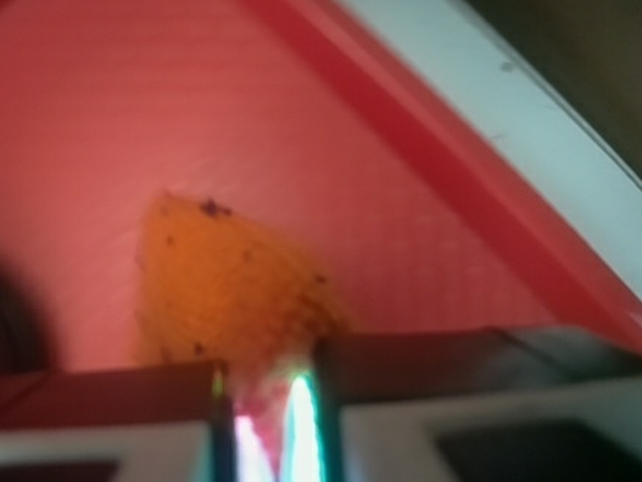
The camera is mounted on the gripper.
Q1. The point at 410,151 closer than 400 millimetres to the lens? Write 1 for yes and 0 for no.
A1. 1

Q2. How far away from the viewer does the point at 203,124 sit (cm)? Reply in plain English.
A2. The distance from the camera to the point at 203,124 is 15.7 centimetres.

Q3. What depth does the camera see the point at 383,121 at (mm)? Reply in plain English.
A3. The point at 383,121 lies at roughly 157 millimetres from the camera.

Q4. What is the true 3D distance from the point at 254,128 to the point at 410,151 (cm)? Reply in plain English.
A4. Straight-line distance, the point at 254,128 to the point at 410,151: 5.1 centimetres.

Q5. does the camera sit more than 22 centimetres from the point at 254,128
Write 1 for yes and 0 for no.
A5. 0

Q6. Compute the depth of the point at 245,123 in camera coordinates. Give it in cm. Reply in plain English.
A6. Along the camera's viewing axis, the point at 245,123 is 15.8 centimetres out.

